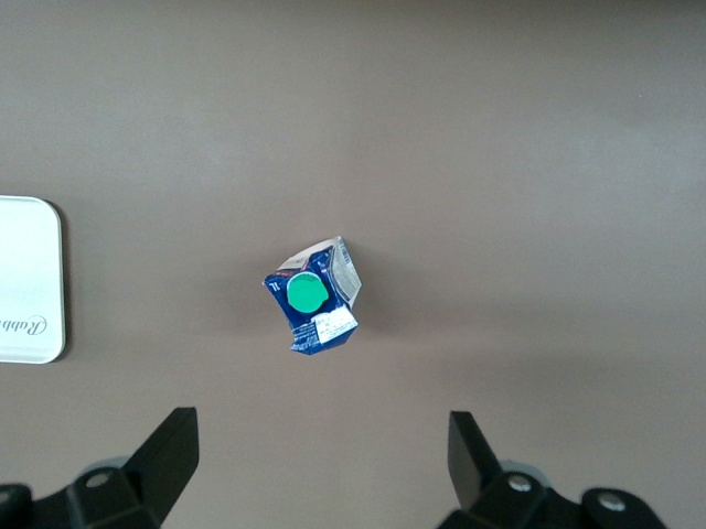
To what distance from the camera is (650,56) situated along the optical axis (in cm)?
51.5

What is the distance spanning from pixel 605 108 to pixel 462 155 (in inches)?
7.24

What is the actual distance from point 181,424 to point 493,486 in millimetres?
96

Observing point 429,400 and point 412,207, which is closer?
point 412,207

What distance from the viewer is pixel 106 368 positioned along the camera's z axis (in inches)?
22.78

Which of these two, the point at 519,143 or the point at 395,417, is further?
the point at 395,417

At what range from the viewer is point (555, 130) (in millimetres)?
528

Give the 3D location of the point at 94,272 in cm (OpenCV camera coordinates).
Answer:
(-34.6, 0.9, 56.1)

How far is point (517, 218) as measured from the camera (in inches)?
21.38

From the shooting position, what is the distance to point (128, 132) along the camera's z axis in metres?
0.535

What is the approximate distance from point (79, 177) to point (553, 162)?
1.978 feet

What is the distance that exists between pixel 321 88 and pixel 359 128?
6.7 centimetres

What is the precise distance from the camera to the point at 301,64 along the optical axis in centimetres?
52.1

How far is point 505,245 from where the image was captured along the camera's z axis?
1.798 ft

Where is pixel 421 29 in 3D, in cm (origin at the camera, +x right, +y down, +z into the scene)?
(8.0, -28.8, 51.4)

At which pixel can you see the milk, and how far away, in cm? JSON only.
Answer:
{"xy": [316, 297], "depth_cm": 38.7}

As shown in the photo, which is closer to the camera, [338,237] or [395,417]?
[338,237]

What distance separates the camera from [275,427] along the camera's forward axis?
0.587 meters
